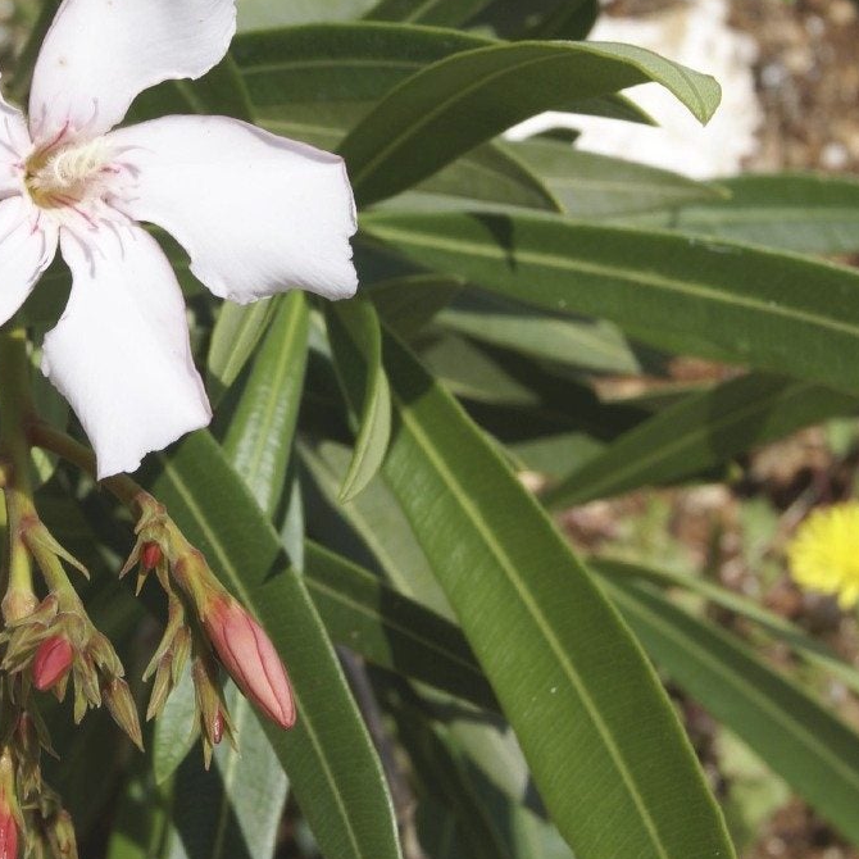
Camera-to-white oleander flower at (x=80, y=191) range, in cm? Round it.
=> around 21 cm
wondering how long the white flower petal at (x=123, y=348) is
Use cm. Round it.
=> around 2 cm
